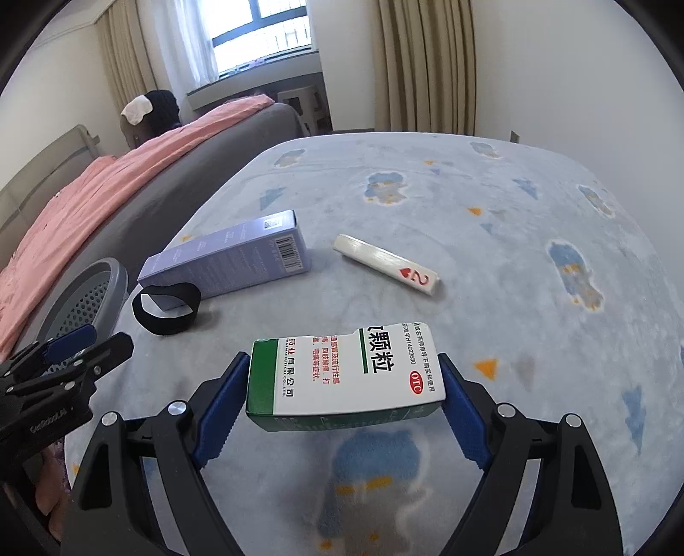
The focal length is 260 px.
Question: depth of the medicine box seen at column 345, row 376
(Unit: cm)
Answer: 9.9

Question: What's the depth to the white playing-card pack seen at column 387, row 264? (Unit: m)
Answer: 0.186

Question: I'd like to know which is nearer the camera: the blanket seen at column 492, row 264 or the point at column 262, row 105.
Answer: blanket seen at column 492, row 264

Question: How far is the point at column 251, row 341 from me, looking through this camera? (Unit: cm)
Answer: 17.6

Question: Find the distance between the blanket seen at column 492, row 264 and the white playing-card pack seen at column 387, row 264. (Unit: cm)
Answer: 9.2

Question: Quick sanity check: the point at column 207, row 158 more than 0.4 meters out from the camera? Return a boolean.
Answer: True

